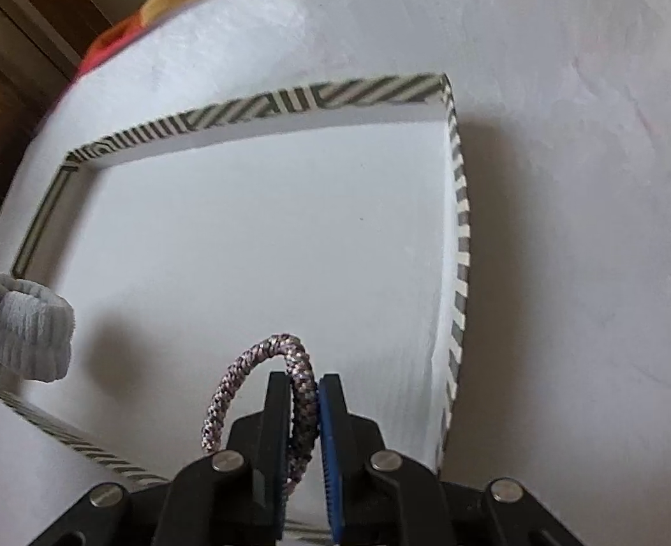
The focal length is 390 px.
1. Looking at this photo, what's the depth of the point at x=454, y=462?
About 5.7 inches
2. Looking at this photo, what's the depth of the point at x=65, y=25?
About 19.1 inches
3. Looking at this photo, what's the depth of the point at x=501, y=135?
About 8.2 inches
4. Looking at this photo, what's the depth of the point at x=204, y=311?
About 8.3 inches
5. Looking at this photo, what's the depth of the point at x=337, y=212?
About 8.4 inches
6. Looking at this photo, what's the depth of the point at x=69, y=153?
About 11.5 inches
